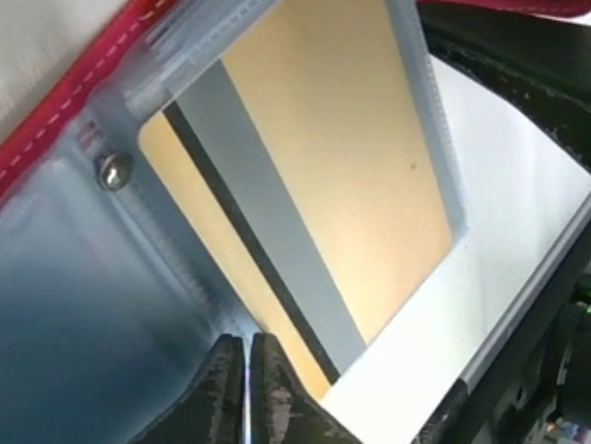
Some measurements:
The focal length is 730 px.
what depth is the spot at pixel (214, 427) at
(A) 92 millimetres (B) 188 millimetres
A
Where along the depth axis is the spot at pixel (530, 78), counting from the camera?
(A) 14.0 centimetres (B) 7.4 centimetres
A
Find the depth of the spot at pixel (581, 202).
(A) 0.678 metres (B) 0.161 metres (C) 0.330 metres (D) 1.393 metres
C
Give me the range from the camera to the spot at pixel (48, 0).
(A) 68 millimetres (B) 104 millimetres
B
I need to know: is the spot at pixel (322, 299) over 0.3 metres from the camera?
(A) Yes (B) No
B
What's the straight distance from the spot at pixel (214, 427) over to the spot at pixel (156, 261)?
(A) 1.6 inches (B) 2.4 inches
A
